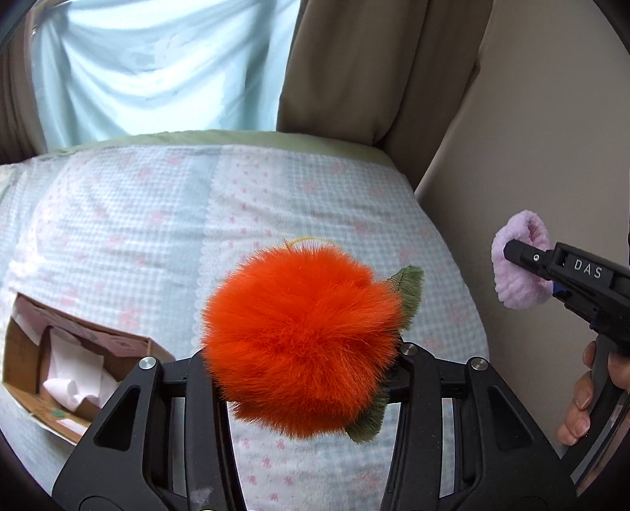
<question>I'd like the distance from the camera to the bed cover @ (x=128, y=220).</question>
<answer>Approximately 41.1cm.</answer>
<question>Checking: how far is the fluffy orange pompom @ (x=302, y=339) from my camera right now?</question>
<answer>I'd estimate 6.5cm.</answer>
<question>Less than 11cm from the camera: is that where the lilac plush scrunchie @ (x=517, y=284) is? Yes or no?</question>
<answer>No.</answer>
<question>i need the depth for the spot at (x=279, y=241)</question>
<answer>Its depth is about 46.4cm.</answer>
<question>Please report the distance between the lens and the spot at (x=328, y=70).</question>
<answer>About 55.8cm.</answer>
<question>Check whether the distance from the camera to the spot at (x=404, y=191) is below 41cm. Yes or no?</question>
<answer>No.</answer>
